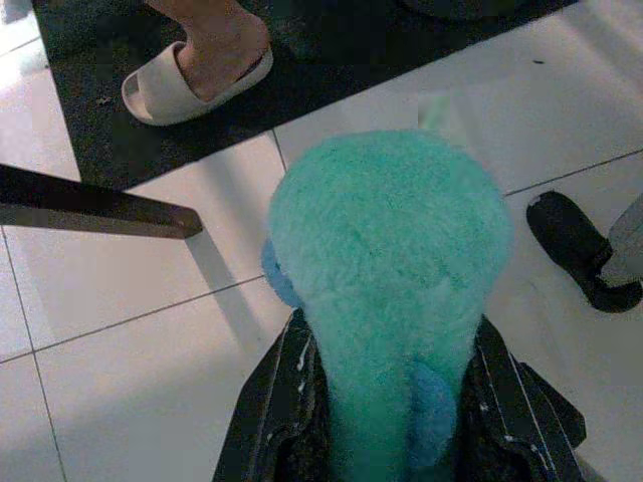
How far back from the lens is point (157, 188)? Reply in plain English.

70.6 centimeters or so.

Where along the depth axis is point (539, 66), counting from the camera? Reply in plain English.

Depth: 61.1 centimeters.

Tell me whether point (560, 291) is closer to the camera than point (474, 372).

no

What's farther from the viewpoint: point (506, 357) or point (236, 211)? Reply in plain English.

It would be point (236, 211).

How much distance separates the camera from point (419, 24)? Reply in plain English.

Around 63.6 centimeters.

